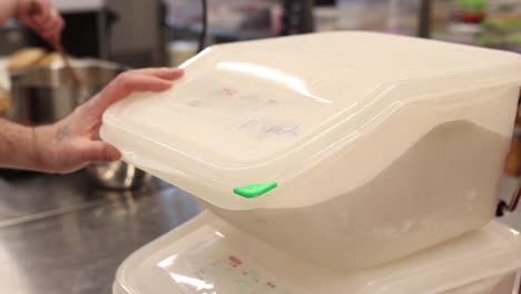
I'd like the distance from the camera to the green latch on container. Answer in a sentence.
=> Its depth is about 0.974 m.
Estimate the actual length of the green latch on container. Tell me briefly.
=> Estimated 0.045 m.
